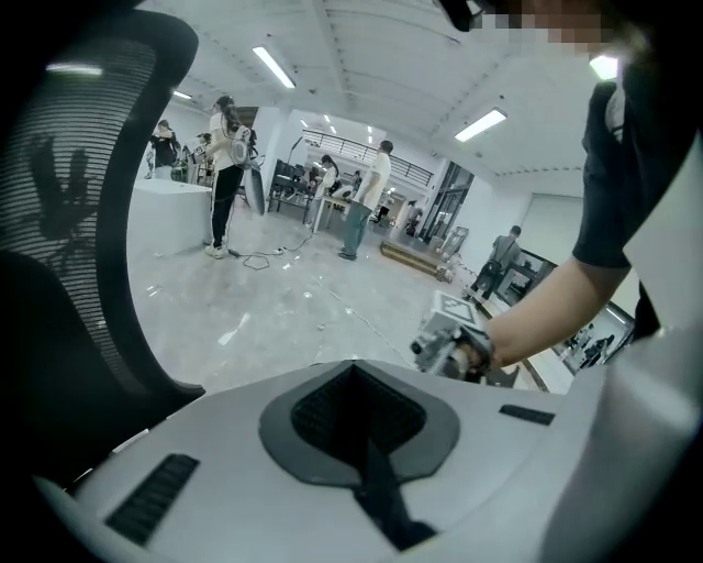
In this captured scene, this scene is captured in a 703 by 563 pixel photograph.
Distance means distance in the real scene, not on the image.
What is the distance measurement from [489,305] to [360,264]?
260.5cm

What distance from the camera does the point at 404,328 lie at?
1.472 meters

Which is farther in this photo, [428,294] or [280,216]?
[280,216]

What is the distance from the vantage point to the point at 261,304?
113.4 centimetres

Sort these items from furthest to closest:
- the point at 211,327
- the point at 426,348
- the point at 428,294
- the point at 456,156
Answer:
the point at 456,156 → the point at 428,294 → the point at 211,327 → the point at 426,348

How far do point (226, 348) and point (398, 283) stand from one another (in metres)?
2.145

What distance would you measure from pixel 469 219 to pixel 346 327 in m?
4.969

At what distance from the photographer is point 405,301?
6.380 ft

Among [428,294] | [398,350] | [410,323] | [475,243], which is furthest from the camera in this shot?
[475,243]

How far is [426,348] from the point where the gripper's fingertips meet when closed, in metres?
0.149

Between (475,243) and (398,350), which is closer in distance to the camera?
(398,350)

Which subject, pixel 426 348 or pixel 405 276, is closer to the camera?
pixel 426 348

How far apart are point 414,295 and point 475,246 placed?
3.022m

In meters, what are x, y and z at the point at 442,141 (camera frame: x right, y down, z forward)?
(1.914, -2.965, 2.646)

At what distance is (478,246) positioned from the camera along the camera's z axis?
11.872 feet

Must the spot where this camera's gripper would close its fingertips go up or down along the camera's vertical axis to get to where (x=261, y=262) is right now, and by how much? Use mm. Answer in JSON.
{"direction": "up", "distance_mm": 251}

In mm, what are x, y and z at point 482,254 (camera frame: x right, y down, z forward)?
(3209, -648, 3437)

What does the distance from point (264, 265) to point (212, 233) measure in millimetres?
632

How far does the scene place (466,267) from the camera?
3.885m

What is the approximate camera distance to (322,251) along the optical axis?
2470mm

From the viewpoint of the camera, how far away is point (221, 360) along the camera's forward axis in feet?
2.218

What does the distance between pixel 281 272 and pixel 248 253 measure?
0.510 meters

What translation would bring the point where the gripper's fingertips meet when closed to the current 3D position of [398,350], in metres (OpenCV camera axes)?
(0.348, 0.479, 1.087)

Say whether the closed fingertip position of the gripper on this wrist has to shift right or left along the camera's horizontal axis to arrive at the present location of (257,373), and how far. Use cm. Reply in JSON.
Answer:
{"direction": "left", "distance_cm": 48.3}

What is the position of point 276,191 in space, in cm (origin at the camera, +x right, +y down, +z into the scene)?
(-199.8, -236.0, 387.3)

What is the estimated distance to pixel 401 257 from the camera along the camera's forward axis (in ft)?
11.246

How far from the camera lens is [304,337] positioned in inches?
40.62
